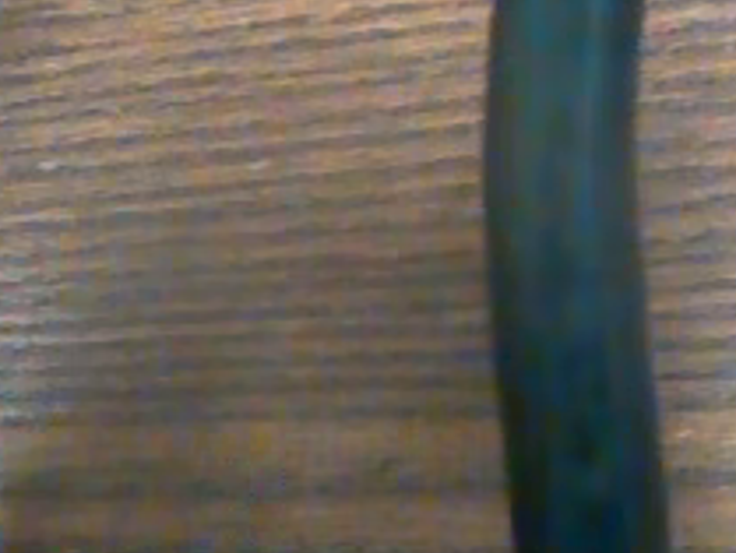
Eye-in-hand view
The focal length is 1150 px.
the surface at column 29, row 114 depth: 4 in
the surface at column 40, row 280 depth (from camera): 4 in
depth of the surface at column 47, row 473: 4 in
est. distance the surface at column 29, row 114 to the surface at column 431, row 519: 2 in
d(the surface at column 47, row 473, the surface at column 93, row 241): 1 in
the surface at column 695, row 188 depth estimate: 4 in
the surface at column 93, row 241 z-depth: 4 in
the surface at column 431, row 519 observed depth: 4 in
